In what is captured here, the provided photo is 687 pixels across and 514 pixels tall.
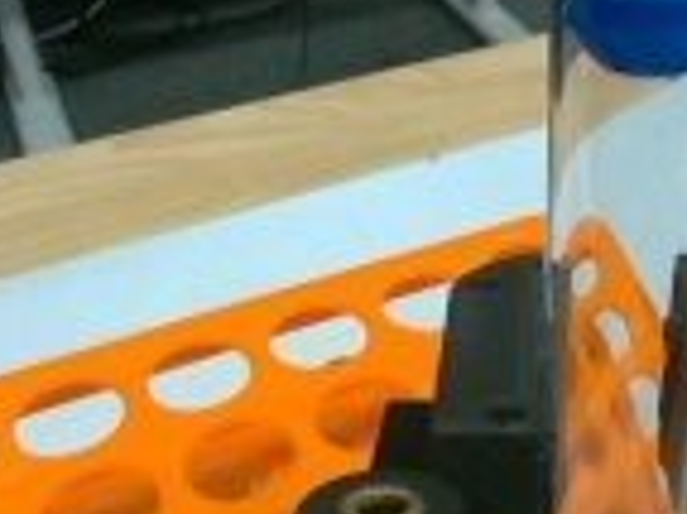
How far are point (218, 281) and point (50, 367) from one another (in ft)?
0.331

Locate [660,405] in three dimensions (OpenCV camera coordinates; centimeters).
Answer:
(2.3, 1.1, 7.4)

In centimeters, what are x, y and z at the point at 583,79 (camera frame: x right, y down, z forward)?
(1.5, -1.1, 6.4)

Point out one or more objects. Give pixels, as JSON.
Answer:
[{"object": "clear test tube", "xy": [631, 362]}]

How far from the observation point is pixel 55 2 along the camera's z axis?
1946 millimetres

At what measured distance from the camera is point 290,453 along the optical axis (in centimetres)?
17.5

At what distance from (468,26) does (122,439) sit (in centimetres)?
174.6

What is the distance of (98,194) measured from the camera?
0.367m

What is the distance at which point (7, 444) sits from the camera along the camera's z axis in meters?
0.181

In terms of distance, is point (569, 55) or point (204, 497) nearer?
point (569, 55)

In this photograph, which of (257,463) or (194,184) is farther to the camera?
(194,184)

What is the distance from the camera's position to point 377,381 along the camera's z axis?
18.6 centimetres

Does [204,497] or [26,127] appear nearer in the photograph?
[204,497]

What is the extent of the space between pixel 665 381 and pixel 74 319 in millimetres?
228

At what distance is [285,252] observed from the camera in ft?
0.982

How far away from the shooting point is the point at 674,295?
0.071m

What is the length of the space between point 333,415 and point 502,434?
0.111m

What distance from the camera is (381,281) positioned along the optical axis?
0.207 m
